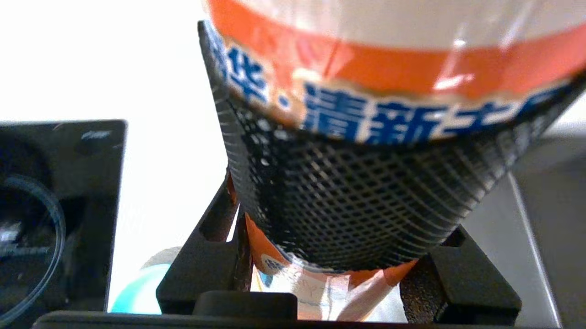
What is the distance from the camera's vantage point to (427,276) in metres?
0.083

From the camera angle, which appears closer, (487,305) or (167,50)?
(487,305)

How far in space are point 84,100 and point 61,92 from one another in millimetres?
30

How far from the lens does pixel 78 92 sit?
45.4cm

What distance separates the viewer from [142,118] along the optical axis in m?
0.454

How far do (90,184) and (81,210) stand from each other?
37mm

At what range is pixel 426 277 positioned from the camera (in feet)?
0.273

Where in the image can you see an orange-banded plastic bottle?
[394, 64]

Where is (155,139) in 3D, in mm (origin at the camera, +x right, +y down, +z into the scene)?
(-208, -44, 446)

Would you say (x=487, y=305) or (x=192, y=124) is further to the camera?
(x=192, y=124)

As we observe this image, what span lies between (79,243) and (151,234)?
8.7cm

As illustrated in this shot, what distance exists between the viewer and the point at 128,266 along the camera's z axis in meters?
0.377

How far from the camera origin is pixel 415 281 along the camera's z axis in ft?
0.290

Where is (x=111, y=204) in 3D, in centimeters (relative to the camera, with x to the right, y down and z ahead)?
(-25.1, 4.8, 40.5)

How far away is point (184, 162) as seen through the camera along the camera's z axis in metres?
0.439

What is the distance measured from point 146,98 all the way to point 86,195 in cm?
16.9

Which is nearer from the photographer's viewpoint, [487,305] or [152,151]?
[487,305]

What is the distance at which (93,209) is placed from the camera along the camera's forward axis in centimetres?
39.8
